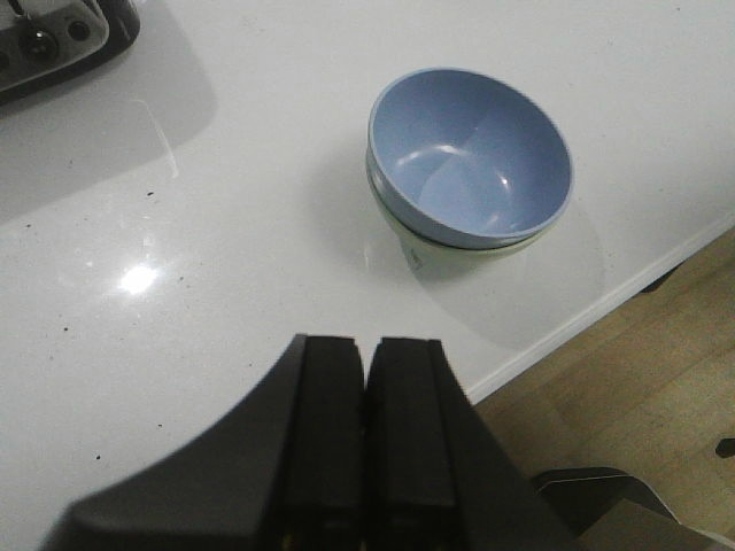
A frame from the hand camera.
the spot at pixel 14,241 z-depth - 39.7 centimeters
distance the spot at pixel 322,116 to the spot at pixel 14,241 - 24.0 centimeters
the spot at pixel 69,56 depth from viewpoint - 43.3 centimeters
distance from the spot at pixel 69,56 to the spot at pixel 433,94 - 27.9 centimeters
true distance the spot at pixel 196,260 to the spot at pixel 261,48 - 20.6 centimeters
